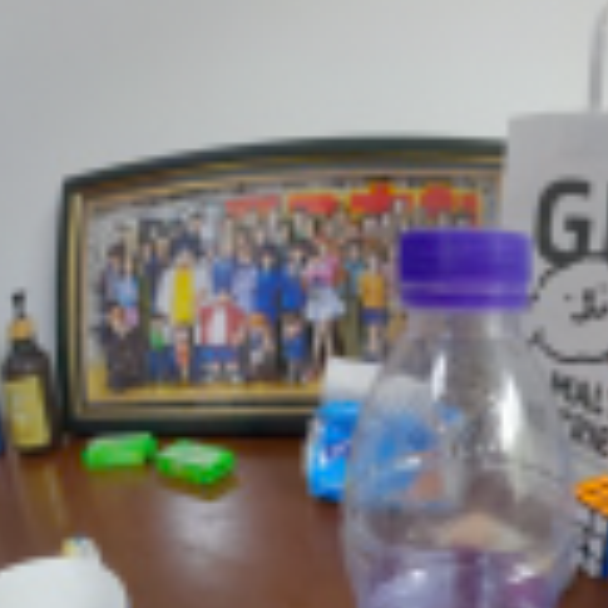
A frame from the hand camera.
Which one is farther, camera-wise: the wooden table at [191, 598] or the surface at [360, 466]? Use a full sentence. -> Between the wooden table at [191, 598] and the surface at [360, 466], the greater distance from the camera belongs to the wooden table at [191, 598].
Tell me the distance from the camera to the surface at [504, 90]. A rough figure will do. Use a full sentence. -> In this image, the depth of the surface at [504, 90] is roughly 63 cm.
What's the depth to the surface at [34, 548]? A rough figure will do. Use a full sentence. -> The camera sees the surface at [34, 548] at a depth of 42 cm.
